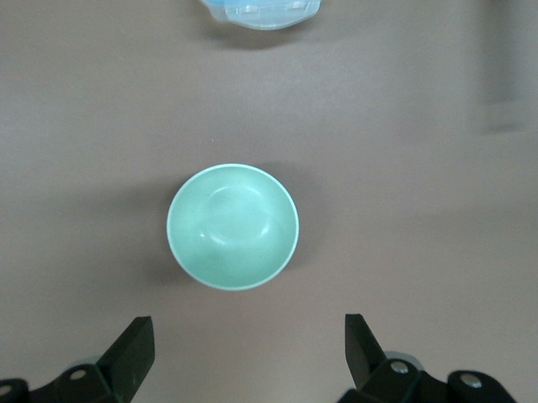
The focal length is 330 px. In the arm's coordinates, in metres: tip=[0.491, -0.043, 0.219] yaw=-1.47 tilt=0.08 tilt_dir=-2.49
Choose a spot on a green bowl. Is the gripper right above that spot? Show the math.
Green bowl: pixel (232, 224)
Where the gripper would land: (251, 222)
Gap right in the picture ≈ -0.021 m
Gap up in the picture ≈ -0.002 m
Picture right, in the arm's axes = (cos(yaw), sin(yaw)) = (cos(-1.47), sin(-1.47)) = (0.101, -0.995)
Picture up, in the arm's axes = (-sin(yaw), cos(yaw)) = (0.995, 0.101)
Move = gap right × picture right + gap up × picture up = -0.021 × (0.101, -0.995) + (-0.002) × (0.995, 0.101) = (-0.004, 0.021) m
New position = tip + move = (0.491, -0.043) + (-0.004, 0.021) = (0.487, -0.022) m
Length of the move = √((-0.004)² + 0.021²) = 0.021 m
Lined up (within 0.02 m)? 0.021 ≥ 0.02, so no
